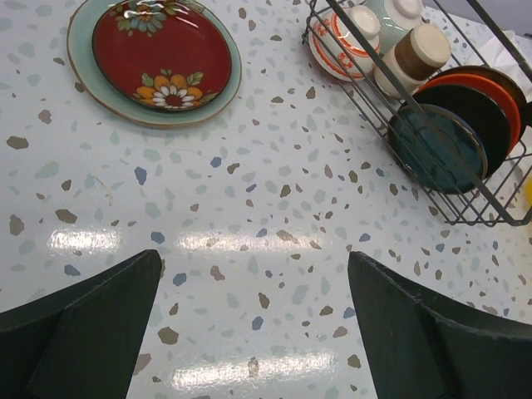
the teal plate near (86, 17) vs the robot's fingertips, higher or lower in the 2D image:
higher
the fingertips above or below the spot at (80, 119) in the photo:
below
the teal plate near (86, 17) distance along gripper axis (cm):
32.8
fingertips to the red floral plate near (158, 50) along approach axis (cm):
32.2
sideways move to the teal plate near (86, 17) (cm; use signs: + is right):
-20.4
